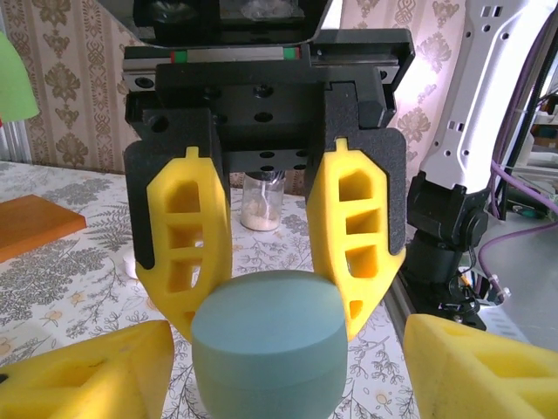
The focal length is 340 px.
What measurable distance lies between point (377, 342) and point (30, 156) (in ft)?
2.571

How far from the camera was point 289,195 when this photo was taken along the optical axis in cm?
68.7

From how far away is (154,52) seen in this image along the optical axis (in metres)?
0.110

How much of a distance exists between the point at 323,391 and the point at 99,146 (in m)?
0.773

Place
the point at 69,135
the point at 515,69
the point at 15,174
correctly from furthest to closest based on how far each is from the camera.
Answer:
the point at 69,135 → the point at 15,174 → the point at 515,69

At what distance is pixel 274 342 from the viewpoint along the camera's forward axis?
7.2cm

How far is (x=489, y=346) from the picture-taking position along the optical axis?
72 mm

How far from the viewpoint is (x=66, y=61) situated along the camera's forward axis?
64.6 centimetres

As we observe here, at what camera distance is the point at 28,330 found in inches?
12.32

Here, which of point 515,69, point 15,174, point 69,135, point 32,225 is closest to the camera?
point 515,69

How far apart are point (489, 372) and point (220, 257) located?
74 millimetres

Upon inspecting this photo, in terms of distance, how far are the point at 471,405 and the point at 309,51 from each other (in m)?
0.104

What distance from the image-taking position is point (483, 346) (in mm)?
72

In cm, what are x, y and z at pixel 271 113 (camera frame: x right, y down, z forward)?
(-0.4, -3.4, 11.9)

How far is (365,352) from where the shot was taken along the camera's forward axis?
338 millimetres

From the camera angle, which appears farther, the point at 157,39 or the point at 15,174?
the point at 15,174

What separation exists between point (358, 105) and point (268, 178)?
15.83 inches

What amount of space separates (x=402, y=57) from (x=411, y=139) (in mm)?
632

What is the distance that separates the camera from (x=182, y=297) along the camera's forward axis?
4.04 inches

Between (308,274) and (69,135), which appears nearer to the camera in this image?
(308,274)

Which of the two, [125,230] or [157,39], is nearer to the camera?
[157,39]

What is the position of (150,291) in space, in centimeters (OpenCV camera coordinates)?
(-4.0, 2.5, 10.2)

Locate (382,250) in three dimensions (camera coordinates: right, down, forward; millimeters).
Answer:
(31, 13, 106)
